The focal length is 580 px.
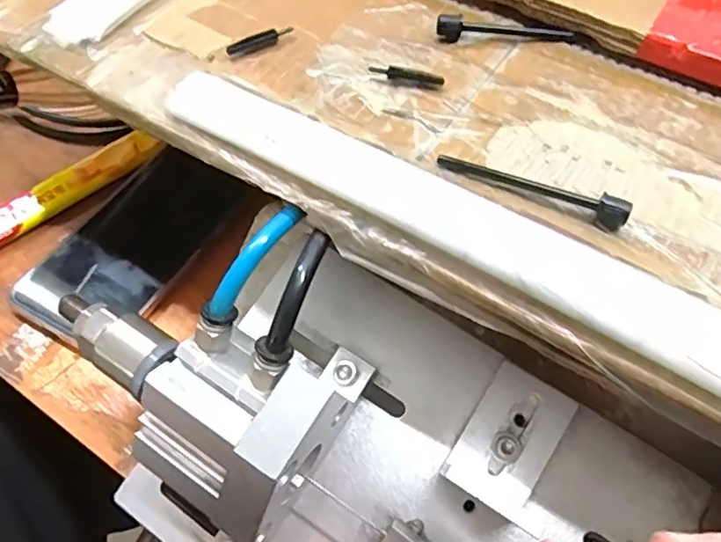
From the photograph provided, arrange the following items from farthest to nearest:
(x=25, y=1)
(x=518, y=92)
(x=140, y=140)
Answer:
1. (x=140, y=140)
2. (x=25, y=1)
3. (x=518, y=92)

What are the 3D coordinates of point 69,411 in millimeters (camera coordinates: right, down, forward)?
(-158, 76, 316)

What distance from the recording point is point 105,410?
1.037 feet

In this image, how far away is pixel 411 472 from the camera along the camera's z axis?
261 millimetres

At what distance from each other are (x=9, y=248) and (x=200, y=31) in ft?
0.64

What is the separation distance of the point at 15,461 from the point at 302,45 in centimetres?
35.6

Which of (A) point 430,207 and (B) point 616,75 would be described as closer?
(A) point 430,207

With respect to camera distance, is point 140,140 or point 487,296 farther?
point 140,140

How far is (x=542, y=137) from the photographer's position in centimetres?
24.9

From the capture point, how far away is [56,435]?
430mm

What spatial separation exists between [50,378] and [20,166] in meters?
0.18

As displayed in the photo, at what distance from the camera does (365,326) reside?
11.31 inches

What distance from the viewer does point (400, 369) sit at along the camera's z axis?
28.0cm

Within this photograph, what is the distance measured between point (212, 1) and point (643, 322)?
0.850 feet

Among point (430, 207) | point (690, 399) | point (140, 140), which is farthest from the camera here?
point (140, 140)

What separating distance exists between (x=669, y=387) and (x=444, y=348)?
110mm

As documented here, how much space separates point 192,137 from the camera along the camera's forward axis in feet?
0.81

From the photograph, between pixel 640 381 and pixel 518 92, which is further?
pixel 518 92

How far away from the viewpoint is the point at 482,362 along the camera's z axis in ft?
0.90

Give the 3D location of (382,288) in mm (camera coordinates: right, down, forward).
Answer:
(11, 9, 291)

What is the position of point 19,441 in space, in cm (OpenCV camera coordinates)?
(-24.4, 12.2, 41.9)

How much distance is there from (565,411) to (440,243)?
0.11m

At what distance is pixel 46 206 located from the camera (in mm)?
382
